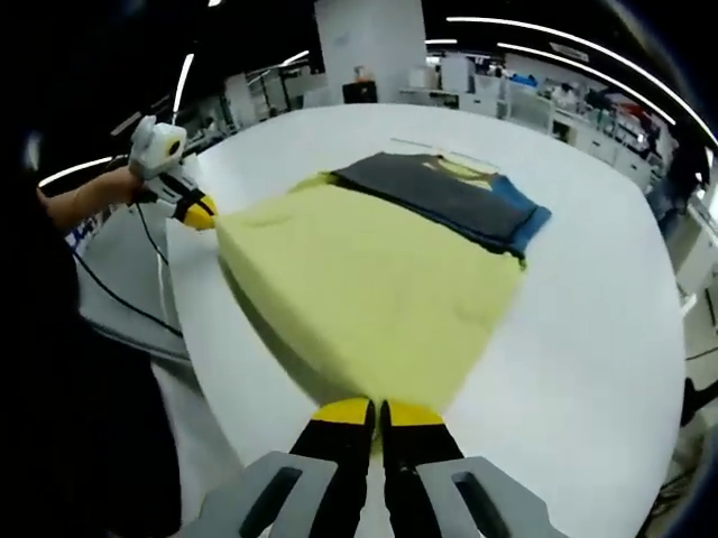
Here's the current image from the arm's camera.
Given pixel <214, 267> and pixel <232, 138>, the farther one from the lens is pixel <232, 138>.
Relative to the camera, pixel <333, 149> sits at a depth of 50.3 centimetres.
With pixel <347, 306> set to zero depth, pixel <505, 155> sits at 22.5 centimetres.
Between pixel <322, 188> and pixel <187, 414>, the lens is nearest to pixel <187, 414>.
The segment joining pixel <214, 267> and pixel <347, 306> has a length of 21.8 centimetres.
